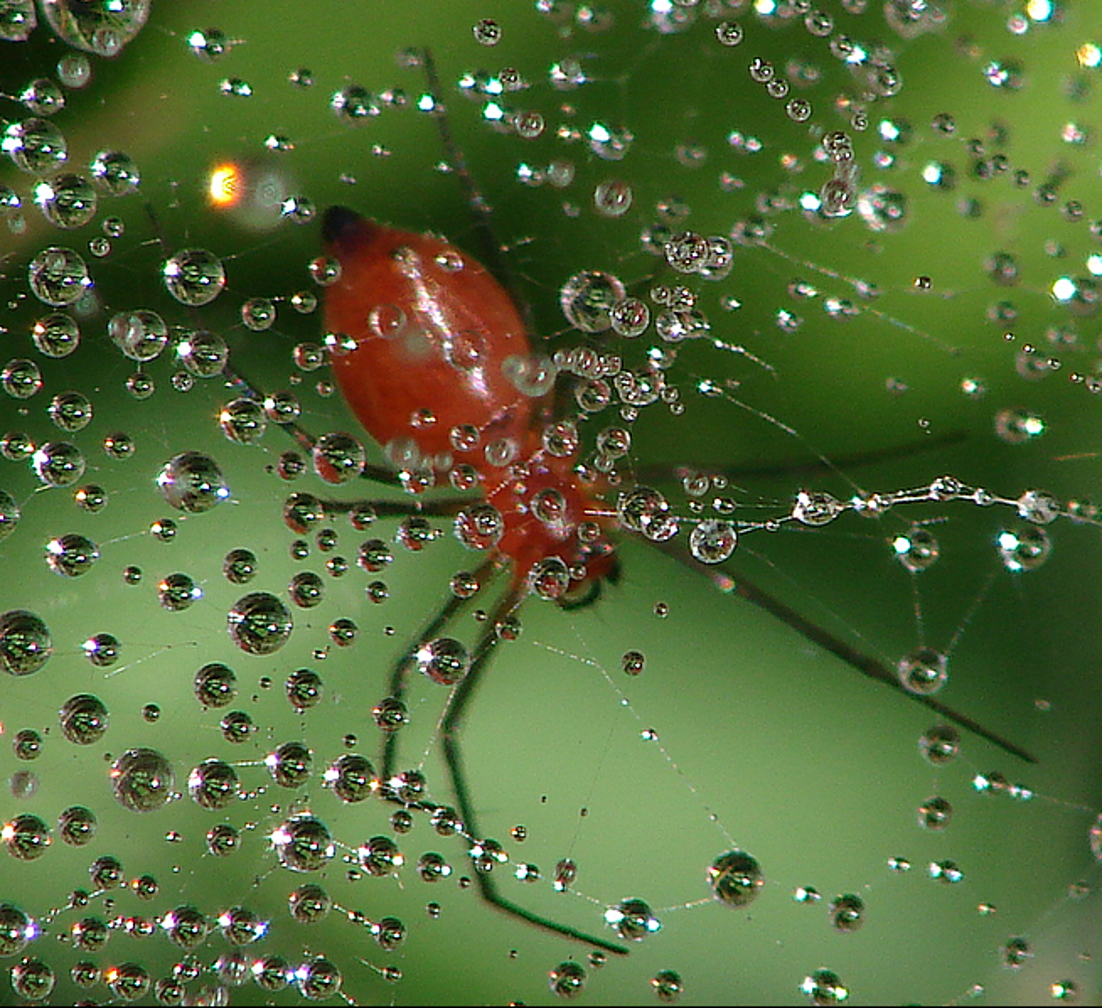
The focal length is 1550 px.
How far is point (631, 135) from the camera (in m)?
0.019
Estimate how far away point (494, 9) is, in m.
0.020
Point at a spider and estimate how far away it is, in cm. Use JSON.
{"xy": [494, 450], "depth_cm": 1.8}
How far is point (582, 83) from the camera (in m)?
0.020
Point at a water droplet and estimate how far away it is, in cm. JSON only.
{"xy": [142, 779], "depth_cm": 1.7}
